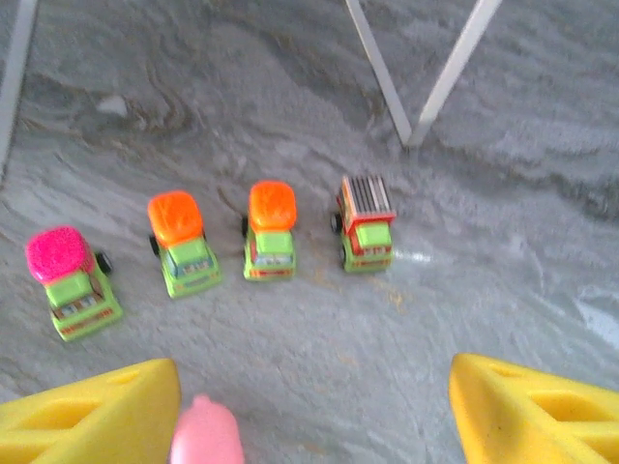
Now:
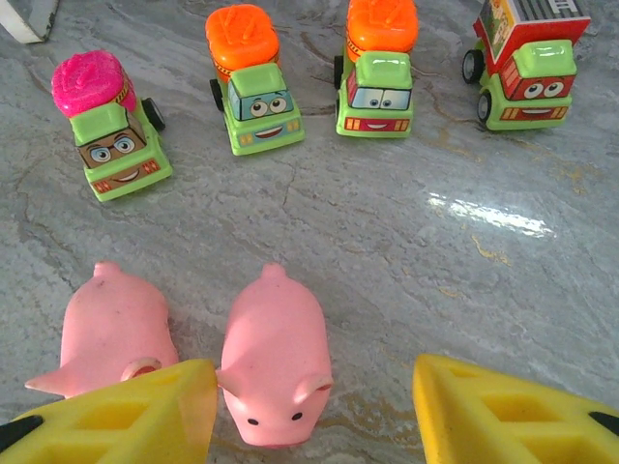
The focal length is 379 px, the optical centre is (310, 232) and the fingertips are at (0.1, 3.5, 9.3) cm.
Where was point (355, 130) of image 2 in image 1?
[257, 277]
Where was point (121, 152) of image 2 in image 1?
[85, 307]
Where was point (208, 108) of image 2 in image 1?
[146, 252]
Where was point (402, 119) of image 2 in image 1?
[288, 269]
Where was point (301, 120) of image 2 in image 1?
[219, 271]
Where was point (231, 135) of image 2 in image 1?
[168, 283]
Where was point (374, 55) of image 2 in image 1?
[268, 233]
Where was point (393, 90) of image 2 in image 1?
[281, 254]
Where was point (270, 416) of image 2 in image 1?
out of view
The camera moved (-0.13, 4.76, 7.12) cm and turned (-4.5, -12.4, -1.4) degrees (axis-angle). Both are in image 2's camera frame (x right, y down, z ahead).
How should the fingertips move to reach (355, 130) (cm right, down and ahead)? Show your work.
Match in image 1: (257, 277)
Lens distortion: small
Corrected for the turn = (257, 277) rotated by (4.5, 12.4, 1.4) degrees = (339, 246)
Disparity in y = 246 - 130 = 116 px
Pixels from centre = 246 - 232 = 14 px
Depth = (focal length · move down - pixels from centre · move ahead) / disparity = (379 · 4.76 - 14 · 7.12) / 116 = (1804.04 - 99.68) / 116 = 1704.36 / 116 = 14.7 cm
Right of the camera = (x - centre x) · depth / focal length = (355 - 310) · 14.7 / 379 = 1.7 cm
Down from the camera = (y - centre y) · depth / focal length = (130 - 232) · 14.7 / 379 = -4.0 cm
Offset = (right, down, depth) - fingertips = (1.7, -4.0, 14.7) - (0.1, 3.5, 9.3) = (1.6, -7.5, 5.4) cm
If I closed now, would that point be between the fingertips? no
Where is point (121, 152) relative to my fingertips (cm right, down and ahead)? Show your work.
Match in image 1: (85, 307)
Lens distortion: small
Corrected for the turn = (85, 307) rotated by (4.5, 12.4, 1.4) degrees = (185, 267)
Disparity in y = 267 - 152 = 115 px
Pixels from centre = 267 - 232 = 35 px
Depth = (focal length · move down - pixels from centre · move ahead) / disparity = (379 · 4.76 - 35 · 7.12) / 115 = (1804.04 - 249.2) / 115 = 1554.84 / 115 = 13.5 cm
Right of the camera = (x - centre x) · depth / focal length = (121 - 310) · 13.5 / 379 = -6.7 cm
Down from the camera = (y - centre y) · depth / focal length = (152 - 232) · 13.5 / 379 = -2.8 cm
Offset = (right, down, depth) - fingertips = (-6.7, -2.8, 13.5) - (0.1, 3.5, 9.3) = (-6.8, -6.3, 4.2) cm
If I closed now, would that point be between the fingertips? no
